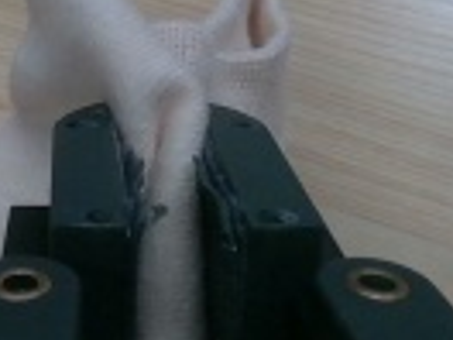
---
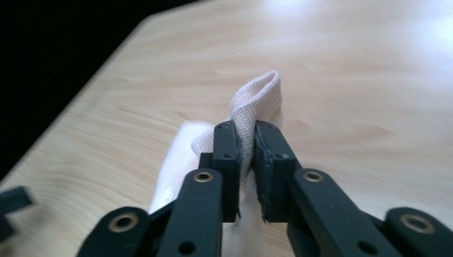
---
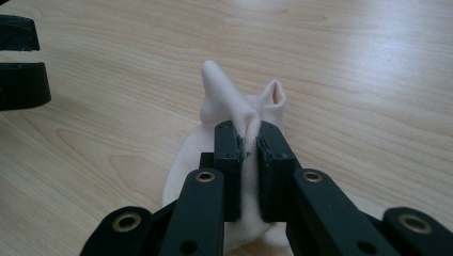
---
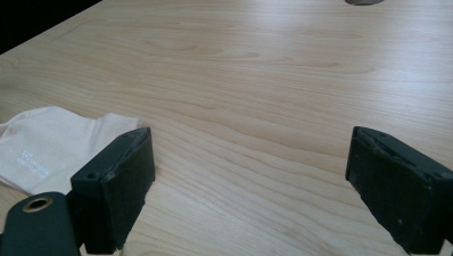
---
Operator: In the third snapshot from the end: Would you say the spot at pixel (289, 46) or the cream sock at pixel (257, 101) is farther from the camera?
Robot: the spot at pixel (289, 46)
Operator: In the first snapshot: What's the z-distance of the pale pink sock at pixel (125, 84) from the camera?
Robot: 10.5 centimetres
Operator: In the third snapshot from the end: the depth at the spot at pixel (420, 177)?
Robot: 11.9 centimetres
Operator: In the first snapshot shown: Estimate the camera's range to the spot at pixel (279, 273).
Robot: 7.9 centimetres
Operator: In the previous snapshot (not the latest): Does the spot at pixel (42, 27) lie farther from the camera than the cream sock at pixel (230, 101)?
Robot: yes
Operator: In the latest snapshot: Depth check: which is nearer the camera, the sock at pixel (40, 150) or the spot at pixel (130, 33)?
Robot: the sock at pixel (40, 150)
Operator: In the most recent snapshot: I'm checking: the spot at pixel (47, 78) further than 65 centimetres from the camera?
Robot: no
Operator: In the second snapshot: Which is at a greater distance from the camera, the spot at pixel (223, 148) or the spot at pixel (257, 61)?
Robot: the spot at pixel (257, 61)
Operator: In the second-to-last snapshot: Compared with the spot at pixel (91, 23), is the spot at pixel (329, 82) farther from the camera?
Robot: no
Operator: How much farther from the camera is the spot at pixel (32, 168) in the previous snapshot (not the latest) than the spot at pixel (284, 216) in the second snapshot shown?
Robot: 9.0 centimetres
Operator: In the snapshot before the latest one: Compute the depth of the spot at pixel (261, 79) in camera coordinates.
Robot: 19.8 centimetres
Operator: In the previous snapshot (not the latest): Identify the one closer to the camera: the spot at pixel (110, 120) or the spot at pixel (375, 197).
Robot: the spot at pixel (375, 197)
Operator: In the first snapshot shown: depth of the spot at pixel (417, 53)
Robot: 19.6 centimetres
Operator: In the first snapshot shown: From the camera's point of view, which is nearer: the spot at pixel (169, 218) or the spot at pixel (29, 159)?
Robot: the spot at pixel (169, 218)
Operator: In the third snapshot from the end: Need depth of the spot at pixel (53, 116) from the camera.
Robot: 47.1 centimetres
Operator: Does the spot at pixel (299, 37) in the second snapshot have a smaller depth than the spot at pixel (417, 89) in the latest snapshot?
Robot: no
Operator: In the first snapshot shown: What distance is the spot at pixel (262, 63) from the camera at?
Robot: 15.5 centimetres
